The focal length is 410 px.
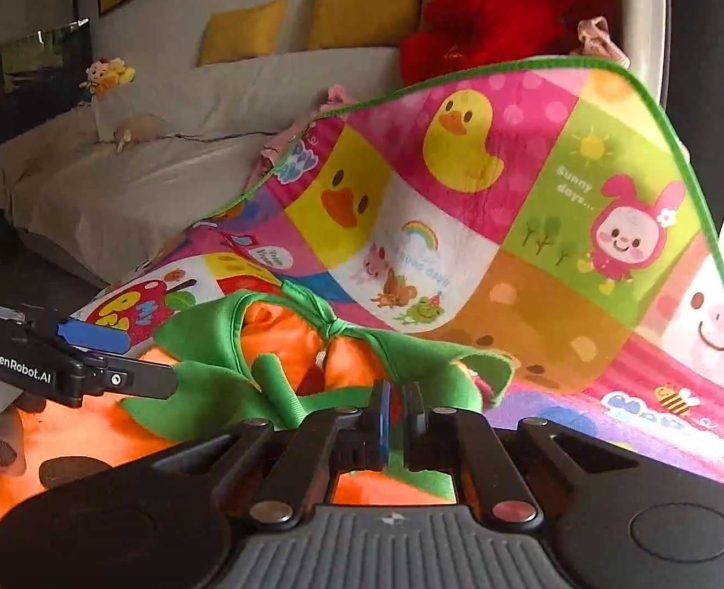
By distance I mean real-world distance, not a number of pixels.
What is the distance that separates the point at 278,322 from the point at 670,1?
0.91 metres

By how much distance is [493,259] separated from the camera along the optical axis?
18.91 inches

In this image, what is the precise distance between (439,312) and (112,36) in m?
2.51

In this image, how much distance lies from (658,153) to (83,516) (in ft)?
1.57

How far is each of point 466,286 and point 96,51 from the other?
2.69 m

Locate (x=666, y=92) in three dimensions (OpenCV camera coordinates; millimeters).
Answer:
(617, -420, 598)

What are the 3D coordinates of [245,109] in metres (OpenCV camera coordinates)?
(-0.422, -0.649, 1.316)

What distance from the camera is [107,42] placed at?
5.822 feet

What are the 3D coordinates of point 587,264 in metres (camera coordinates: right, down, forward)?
(0.257, -0.035, 0.421)

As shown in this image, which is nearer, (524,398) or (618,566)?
(618,566)

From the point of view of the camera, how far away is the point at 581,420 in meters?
0.25

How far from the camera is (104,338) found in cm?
26.5

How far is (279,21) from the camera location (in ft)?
4.25

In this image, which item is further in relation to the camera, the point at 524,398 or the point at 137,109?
the point at 137,109

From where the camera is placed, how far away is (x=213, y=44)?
141.0 centimetres

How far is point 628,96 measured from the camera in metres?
0.32

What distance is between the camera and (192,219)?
0.81 m

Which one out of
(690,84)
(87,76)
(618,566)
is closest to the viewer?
(618,566)

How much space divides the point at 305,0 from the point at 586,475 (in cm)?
163.5

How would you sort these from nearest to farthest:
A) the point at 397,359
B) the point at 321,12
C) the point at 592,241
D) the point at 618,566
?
the point at 618,566 < the point at 397,359 < the point at 592,241 < the point at 321,12

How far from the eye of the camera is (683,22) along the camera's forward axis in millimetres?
500

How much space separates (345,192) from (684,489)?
2.181 ft

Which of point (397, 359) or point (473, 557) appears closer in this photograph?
point (473, 557)
